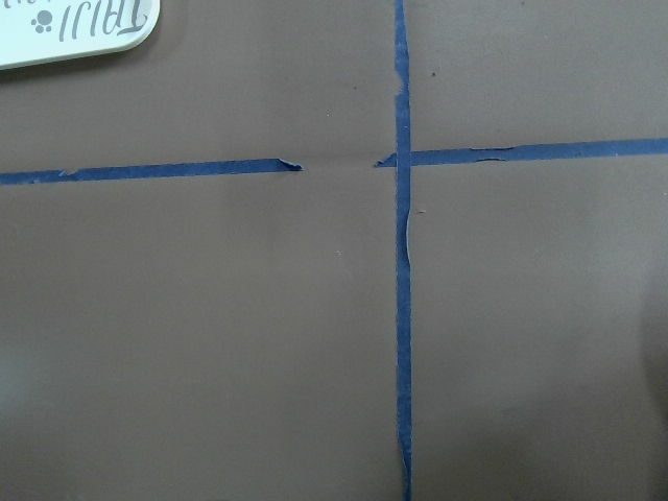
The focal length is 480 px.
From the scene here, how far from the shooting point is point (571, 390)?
31.3 cm

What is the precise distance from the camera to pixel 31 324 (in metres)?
0.39

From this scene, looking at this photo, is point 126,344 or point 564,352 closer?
point 564,352

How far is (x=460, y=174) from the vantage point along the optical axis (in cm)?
32.9

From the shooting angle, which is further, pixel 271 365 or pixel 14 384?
pixel 14 384

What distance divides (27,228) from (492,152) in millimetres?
366

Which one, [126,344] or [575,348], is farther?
[126,344]

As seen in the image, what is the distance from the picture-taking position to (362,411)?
0.34 meters

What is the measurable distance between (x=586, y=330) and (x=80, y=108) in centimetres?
40.8

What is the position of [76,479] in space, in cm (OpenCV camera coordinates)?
(-20.5, 18.3, 38.1)

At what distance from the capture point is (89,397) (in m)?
0.38

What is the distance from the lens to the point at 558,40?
31.8 cm

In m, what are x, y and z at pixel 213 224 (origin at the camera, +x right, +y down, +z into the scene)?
(-0.092, -0.018, 0.363)

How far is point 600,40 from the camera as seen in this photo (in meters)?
0.31

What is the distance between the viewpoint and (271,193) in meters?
0.35

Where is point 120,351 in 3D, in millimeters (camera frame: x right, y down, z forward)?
(-167, 80, 376)

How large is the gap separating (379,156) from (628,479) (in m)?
0.27

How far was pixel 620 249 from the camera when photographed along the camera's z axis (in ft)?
1.01

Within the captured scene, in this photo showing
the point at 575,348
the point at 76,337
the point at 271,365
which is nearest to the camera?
the point at 575,348

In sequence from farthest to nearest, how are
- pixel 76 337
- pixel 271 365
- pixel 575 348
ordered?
pixel 76 337 > pixel 271 365 > pixel 575 348

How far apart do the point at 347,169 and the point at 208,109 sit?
0.385 ft

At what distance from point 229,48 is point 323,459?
0.31 meters

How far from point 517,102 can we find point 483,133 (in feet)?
0.10
